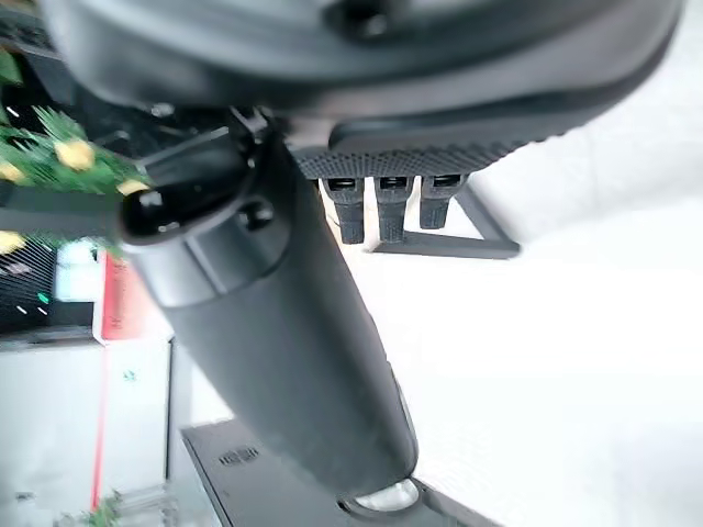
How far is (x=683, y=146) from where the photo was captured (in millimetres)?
403

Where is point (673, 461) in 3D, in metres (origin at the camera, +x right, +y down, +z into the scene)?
(0.414, 0.240, 0.409)

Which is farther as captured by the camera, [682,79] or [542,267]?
[542,267]

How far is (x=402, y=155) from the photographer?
0.077 metres

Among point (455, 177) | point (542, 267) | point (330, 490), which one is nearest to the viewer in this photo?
point (330, 490)

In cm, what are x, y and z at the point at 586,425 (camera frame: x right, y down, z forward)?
(35.8, 23.0, 49.6)

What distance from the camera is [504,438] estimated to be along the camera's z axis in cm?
60.5

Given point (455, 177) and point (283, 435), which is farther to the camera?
point (455, 177)

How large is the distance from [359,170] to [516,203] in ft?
1.931

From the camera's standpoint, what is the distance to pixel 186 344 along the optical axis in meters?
0.060

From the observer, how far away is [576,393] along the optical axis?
50.7cm

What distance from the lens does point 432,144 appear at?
0.068 meters

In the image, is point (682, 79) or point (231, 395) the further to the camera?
point (682, 79)

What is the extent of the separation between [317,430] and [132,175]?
0.329m

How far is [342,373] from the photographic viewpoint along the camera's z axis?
0.065m

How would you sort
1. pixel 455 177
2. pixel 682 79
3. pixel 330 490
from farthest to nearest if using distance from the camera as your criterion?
pixel 682 79, pixel 455 177, pixel 330 490

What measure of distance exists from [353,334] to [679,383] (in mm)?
553

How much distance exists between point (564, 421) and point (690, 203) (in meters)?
0.351

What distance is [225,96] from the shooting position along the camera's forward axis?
0.049 metres

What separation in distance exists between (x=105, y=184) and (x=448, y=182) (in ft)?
1.016

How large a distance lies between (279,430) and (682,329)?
551mm

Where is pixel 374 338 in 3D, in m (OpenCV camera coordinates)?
(0.005, 0.014, 0.072)

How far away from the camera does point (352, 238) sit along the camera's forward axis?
0.530 ft
